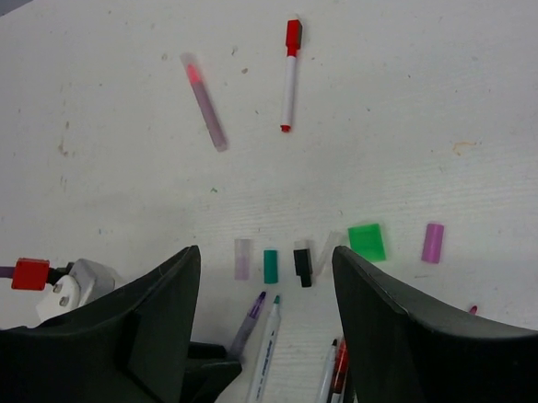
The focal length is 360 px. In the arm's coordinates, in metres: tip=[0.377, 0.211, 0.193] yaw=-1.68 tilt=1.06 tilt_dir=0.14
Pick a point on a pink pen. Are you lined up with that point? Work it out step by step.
Pink pen: at (186, 58)
Where the gripper would land, going straight down: (352, 245)
Error right in the image ≈ -0.173 m
Error up in the image ≈ 0.204 m
Image right, in the arm's axes = (cos(yaw), sin(yaw)) = (cos(-1.68), sin(-1.68)) = (-0.109, -0.994)
Image up, in the arm's axes = (-sin(yaw), cos(yaw)) = (0.994, -0.109)
Move = error right * image right + error up * image up = -0.173 * (-0.109, -0.994) + 0.204 * (0.994, -0.109) = (0.222, 0.150) m
Goal = tip + move = (0.377, 0.211) + (0.222, 0.150) = (0.599, 0.361) m
Length of the move = sqrt(0.222^2 + 0.150^2) = 0.268 m
Lined up (within 0.02 m)? 0.268 >= 0.02, so no
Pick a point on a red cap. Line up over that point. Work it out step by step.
Red cap: at (293, 28)
Where the gripper would land, going straight down: (352, 245)
Error right in the image ≈ -0.044 m
Error up in the image ≈ 0.201 m
Image right, in the arm's axes = (cos(yaw), sin(yaw)) = (cos(-1.68), sin(-1.68)) = (-0.109, -0.994)
Image up, in the arm's axes = (-sin(yaw), cos(yaw)) = (0.994, -0.109)
Move = error right * image right + error up * image up = -0.044 * (-0.109, -0.994) + 0.201 * (0.994, -0.109) = (0.205, 0.022) m
Goal = tip + move = (0.377, 0.211) + (0.205, 0.022) = (0.582, 0.233) m
Length of the move = sqrt(0.205^2 + 0.022^2) = 0.206 m
Lined up to begin with (within 0.02 m)? 0.206 >= 0.02, so no
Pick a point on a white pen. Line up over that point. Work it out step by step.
White pen: at (273, 323)
Where the gripper would land, going straight down: (352, 245)
Error right in the image ≈ -0.073 m
Error up in the image ≈ -0.071 m
Image right, in the arm's axes = (cos(yaw), sin(yaw)) = (cos(-1.68), sin(-1.68)) = (-0.109, -0.994)
Image up, in the arm's axes = (-sin(yaw), cos(yaw)) = (0.994, -0.109)
Move = error right * image right + error up * image up = -0.073 * (-0.109, -0.994) + (-0.071) * (0.994, -0.109) = (-0.063, 0.080) m
Goal = tip + move = (0.377, 0.211) + (-0.063, 0.080) = (0.314, 0.291) m
Length of the move = sqrt((-0.063)^2 + 0.080^2) = 0.102 m
Lined up to begin with (within 0.02 m)? 0.102 >= 0.02, so no
